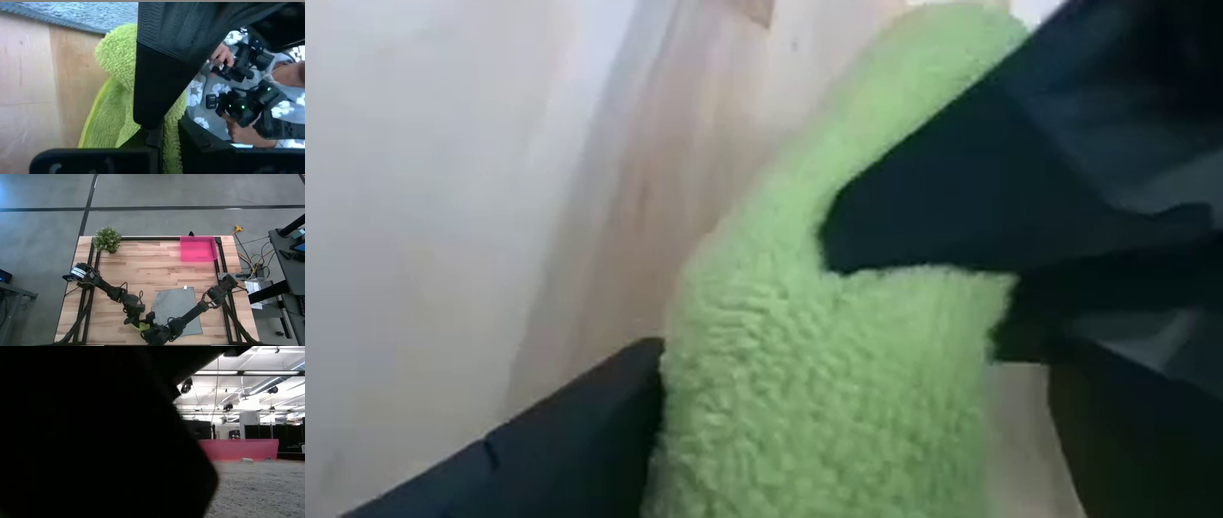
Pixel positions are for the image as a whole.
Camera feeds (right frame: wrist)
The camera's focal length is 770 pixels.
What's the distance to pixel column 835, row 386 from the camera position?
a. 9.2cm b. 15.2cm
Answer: a. 9.2cm
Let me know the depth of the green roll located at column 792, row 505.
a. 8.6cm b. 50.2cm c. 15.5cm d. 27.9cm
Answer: a. 8.6cm
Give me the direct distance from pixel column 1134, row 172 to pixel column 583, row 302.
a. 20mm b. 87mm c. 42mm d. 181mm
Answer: b. 87mm
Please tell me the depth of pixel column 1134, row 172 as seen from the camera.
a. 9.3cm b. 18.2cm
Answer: a. 9.3cm
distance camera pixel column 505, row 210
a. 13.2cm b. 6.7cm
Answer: a. 13.2cm
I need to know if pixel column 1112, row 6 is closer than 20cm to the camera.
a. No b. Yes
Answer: b. Yes
